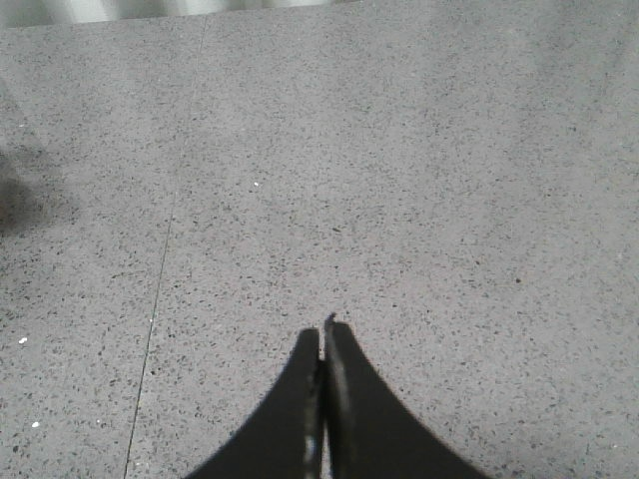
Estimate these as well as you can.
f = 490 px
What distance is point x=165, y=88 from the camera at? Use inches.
19.5 in
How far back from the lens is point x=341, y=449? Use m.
0.071 m
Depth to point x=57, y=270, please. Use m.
0.347 m
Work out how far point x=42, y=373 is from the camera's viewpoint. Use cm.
29.6 cm
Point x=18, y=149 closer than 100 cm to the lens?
Yep
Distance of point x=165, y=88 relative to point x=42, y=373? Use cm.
30.2 cm
